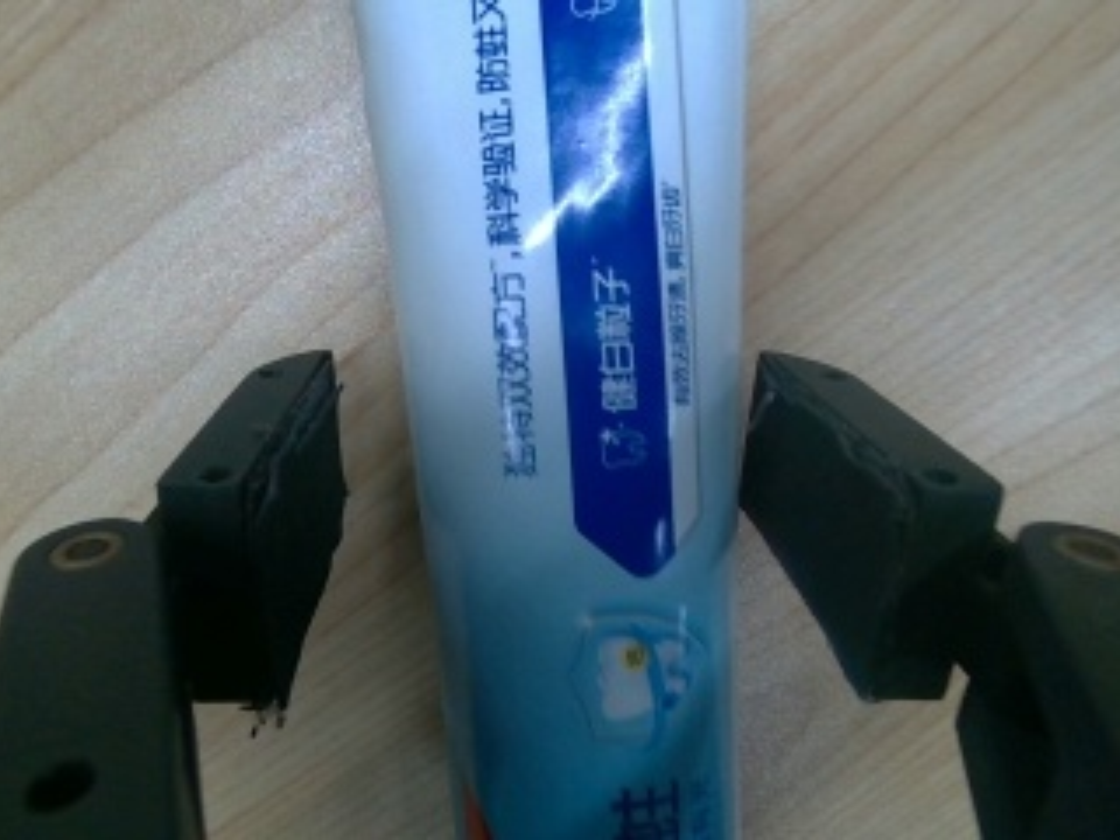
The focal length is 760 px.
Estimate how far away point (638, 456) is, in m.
0.082
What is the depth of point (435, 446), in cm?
8.8
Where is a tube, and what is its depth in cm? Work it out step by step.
Pixel: (551, 299)
Opposite edges: (411, 420), (743, 420)
Size in the image = 743 - 411 = 332 px
Actual size ~ 3.7 cm
Depth = focal length * actual size / size in the image = 760 * 3.7 / 332 = 8.5 cm
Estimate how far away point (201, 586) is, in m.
0.072
